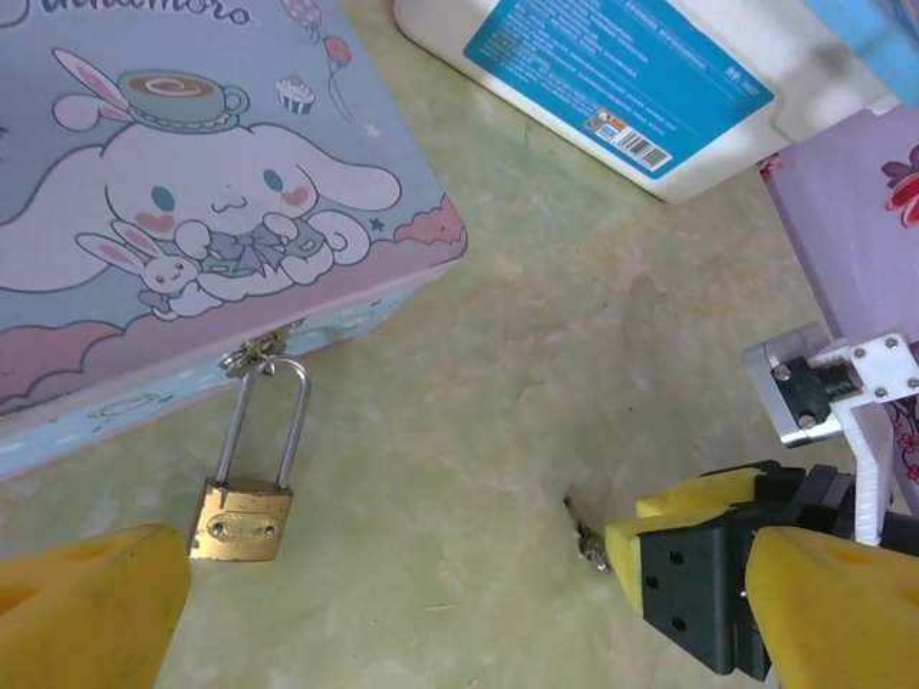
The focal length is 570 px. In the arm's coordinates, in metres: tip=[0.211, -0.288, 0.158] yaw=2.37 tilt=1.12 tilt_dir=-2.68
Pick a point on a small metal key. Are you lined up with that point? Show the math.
Small metal key: at (585, 533)
Going straight down, the gripper lands at: (240, 585)
Offset right in the image ≈ 0.167 m
Offset up in the image ≈ 0.036 m
Image right, in the arm's axes = (cos(yaw), sin(yaw)) = (cos(2.37), sin(2.37)) = (-0.717, 0.697)
Image up, in the arm's axes = (-sin(yaw), cos(yaw)) = (-0.697, -0.717)
Move = offset right × image right + offset up × image up = 0.167 × (-0.717, 0.697) + 0.036 × (-0.697, -0.717) = (-0.145, 0.091) m
New position = tip + move = (0.211, -0.288) + (-0.145, 0.091) = (0.066, -0.197) m
Distance to move = √((-0.145)² + 0.091²) = 0.171 m
Lined up (within 0.02 m)? 0.171 ≥ 0.02, so no
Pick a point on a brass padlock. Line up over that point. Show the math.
Brass padlock: at (240, 521)
Going straight down, the gripper lands at: (240, 585)
Offset right in the image ≈ -0.008 m
Offset up in the image ≈ 0.019 m
Image right, in the arm's axes = (cos(yaw), sin(yaw)) = (cos(2.37), sin(2.37)) = (-0.717, 0.697)
Image up, in the arm's axes = (-sin(yaw), cos(yaw)) = (-0.697, -0.717)
Move = offset right × image right + offset up × image up = -0.008 × (-0.717, 0.697) + 0.019 × (-0.697, -0.717) = (-0.008, -0.019) m
New position = tip + move = (0.211, -0.288) + (-0.008, -0.019) = (0.203, -0.307) m
Distance to move = √((-0.008)² + (-0.019)²) = 0.021 m
Lined up to begin with (within 0.02 m)? 0.021 ≥ 0.02, so no
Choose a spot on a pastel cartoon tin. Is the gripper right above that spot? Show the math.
Pastel cartoon tin: at (187, 216)
Going straight down, the gripper lands at: (240, 585)
Offset right in the image ≈ -0.053 m
Offset up in the image ≈ 0.089 m
Image right, in the arm's axes = (cos(yaw), sin(yaw)) = (cos(2.37), sin(2.37)) = (-0.717, 0.697)
Image up, in the arm's axes = (-sin(yaw), cos(yaw)) = (-0.697, -0.717)
Move = offset right × image right + offset up × image up = -0.053 × (-0.717, 0.697) + 0.089 × (-0.697, -0.717) = (-0.024, -0.101) m
New position = tip + move = (0.211, -0.288) + (-0.024, -0.101) = (0.187, -0.389) m
Distance to move = √((-0.024)² + (-0.101)²) = 0.104 m
Lined up (within 0.02 m)? 0.104 ≥ 0.02, so no
